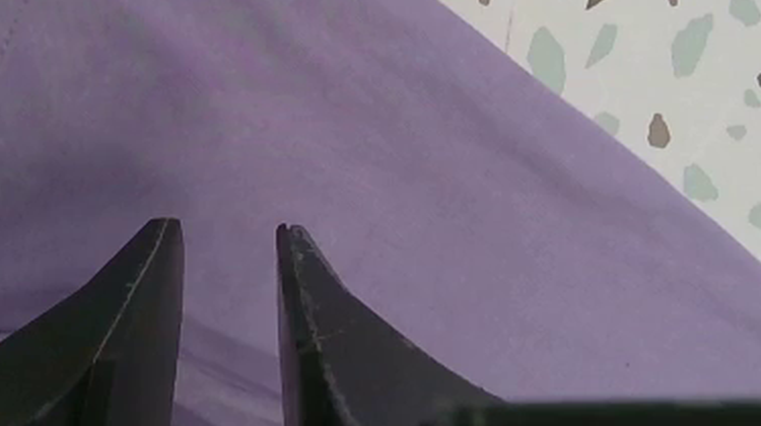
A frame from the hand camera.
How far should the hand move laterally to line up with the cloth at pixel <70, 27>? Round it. 4 centimeters left.
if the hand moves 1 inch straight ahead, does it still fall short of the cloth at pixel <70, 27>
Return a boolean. True
